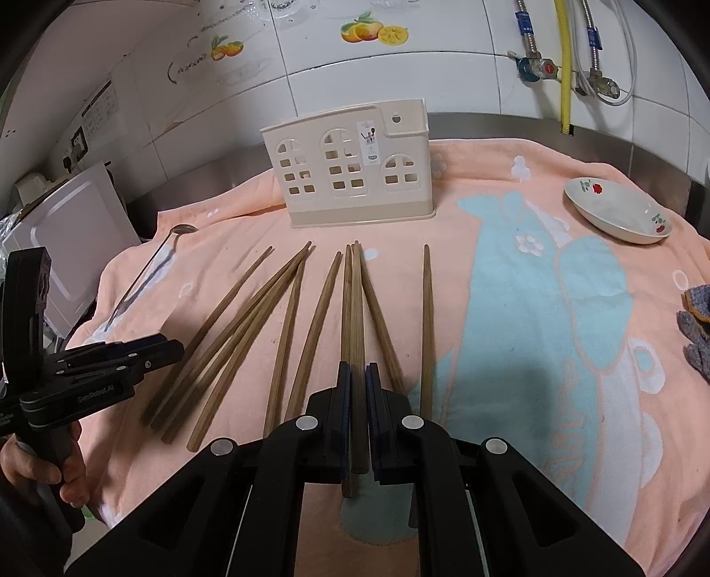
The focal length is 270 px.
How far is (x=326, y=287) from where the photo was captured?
0.24m

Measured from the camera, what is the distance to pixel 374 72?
30.4cm

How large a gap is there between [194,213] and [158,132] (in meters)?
0.21

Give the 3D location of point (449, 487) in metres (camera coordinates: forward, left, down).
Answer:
(0.050, -0.022, 0.043)

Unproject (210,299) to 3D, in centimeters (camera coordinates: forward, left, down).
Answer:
(26.5, 15.4, -0.2)

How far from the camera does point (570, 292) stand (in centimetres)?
17.9

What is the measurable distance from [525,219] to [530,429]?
26.2cm

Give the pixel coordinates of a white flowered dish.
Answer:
(617, 213)

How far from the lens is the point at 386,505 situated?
0.11 metres

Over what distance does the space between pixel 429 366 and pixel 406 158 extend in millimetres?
221

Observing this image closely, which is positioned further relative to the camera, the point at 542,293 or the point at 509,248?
the point at 509,248

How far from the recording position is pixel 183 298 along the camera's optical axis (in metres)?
0.28

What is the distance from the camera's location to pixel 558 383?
0.428 ft

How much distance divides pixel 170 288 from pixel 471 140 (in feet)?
1.57

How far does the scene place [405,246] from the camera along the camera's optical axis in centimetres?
27.3

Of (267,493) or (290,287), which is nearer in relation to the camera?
(267,493)

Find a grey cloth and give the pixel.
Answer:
(697,329)

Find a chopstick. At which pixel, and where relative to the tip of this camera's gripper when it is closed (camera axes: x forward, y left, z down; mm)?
(356,302), offset (87, -1, -36)

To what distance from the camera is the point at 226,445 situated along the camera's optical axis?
0.06 metres

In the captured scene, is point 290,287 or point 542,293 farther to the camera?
point 290,287

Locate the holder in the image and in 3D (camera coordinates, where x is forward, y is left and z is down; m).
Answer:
(355, 178), at (0.288, -0.002, -0.141)
